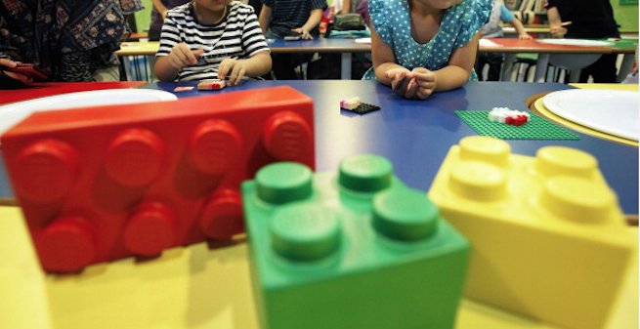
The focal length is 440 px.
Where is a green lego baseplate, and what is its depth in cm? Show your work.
Pixel: (515, 131)
Edges: (455, 113), (578, 137)
Span in the image = √((578 − 455)² + (137 − 113)²) = 125 px
Physical span ≈ 24.3 cm
Depth = focal length × physical span ÷ span in the image = 440 × 24.3 ÷ 125 = 85.5 cm
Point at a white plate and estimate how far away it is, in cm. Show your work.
Pixel: (576, 42)
Edges: (535, 40), (613, 43)
Span in the image = √((613 − 535)² + (43 − 40)²) = 78 px
Physical span ≈ 41.2 cm
Depth = focal length × physical span ÷ span in the image = 440 × 41.2 ÷ 78 = 232.4 cm
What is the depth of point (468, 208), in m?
0.526
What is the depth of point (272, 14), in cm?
293.6
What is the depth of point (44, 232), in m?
0.559
